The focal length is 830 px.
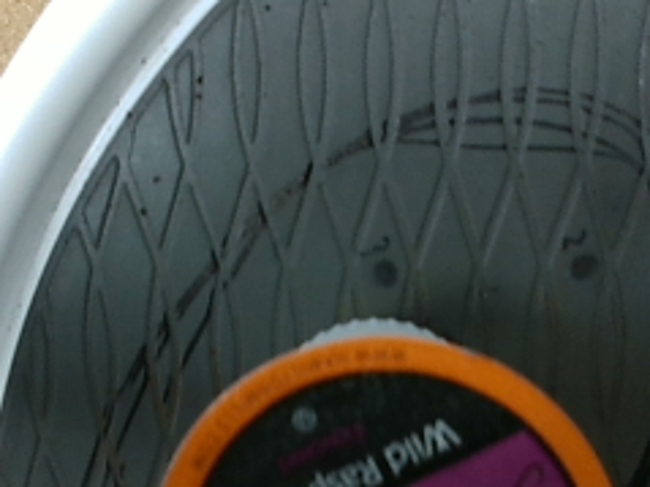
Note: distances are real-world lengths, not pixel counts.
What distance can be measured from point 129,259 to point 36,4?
0.675ft

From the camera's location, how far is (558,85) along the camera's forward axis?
0.125 m

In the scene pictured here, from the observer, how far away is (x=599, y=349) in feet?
0.426

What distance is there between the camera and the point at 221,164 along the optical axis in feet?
0.421

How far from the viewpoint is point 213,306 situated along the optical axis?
0.432ft

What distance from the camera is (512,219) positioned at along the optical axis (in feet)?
0.419

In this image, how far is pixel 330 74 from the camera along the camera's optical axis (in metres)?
0.125

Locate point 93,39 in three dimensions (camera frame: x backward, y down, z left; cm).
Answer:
(-11.9, -2.9, 3.3)

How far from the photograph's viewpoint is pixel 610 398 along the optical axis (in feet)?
0.429

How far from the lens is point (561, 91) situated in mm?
125

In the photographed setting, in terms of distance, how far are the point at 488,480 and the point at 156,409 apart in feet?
0.211

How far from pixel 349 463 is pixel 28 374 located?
0.222 feet

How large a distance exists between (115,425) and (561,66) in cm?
8.9

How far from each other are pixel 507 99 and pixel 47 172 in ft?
0.228

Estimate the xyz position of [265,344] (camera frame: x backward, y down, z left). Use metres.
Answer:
(-0.132, 0.016, 0.010)

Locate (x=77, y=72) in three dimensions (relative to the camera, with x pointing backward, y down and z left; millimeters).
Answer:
(-120, -24, 35)

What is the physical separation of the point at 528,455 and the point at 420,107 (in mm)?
58

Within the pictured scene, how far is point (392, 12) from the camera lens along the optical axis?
12.4 centimetres
